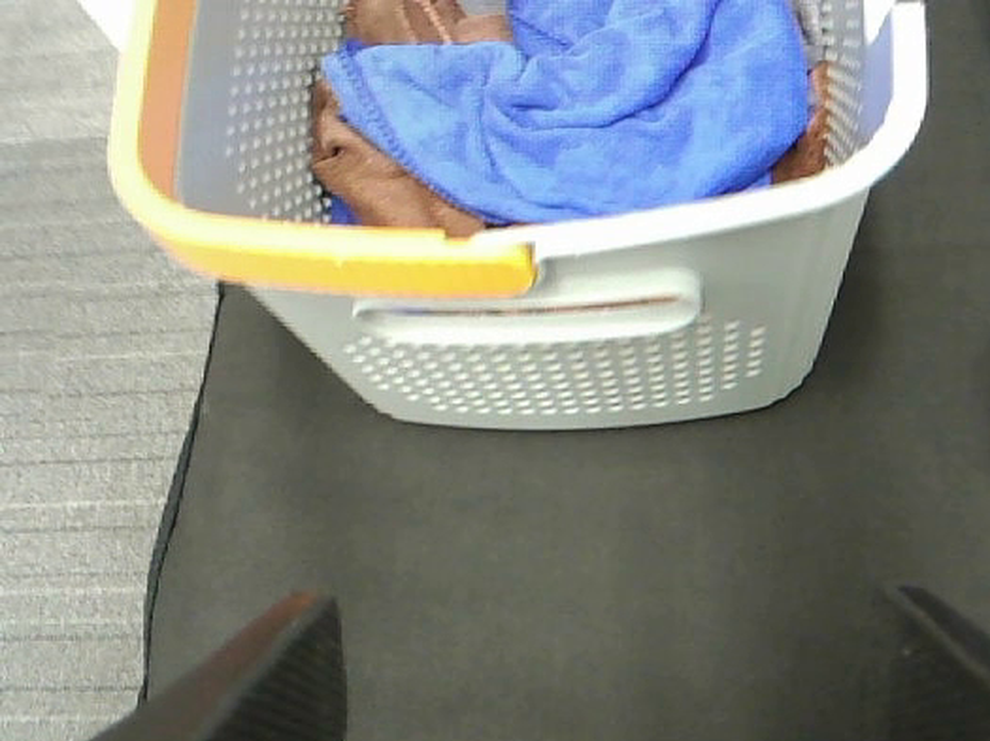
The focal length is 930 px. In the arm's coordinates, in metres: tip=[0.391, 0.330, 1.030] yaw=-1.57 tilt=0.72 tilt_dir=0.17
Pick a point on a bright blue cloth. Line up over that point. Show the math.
Bright blue cloth: pixel (587, 97)
Spot straight below the gripper: (682, 719)
Error right in the image: about -0.038 m
Error up in the image: about 0.275 m
Image right, in the arm's axes = (cos(yaw), sin(yaw)) = (cos(-1.57), sin(-1.57)) = (0.001, -1.000)
Image up, in the arm's axes = (-sin(yaw), cos(yaw)) = (1.000, 0.001)
Move = error right * image right + error up * image up = -0.038 * (0.001, -1.000) + 0.275 * (1.000, 0.001) = (0.275, 0.038) m
Goal = tip + move = (0.391, 0.330) + (0.275, 0.038) = (0.666, 0.368) m
Distance to move = sqrt(0.275^2 + 0.038^2) = 0.278 m
Already lined up (within 0.02 m)? 0.278 >= 0.02, so no
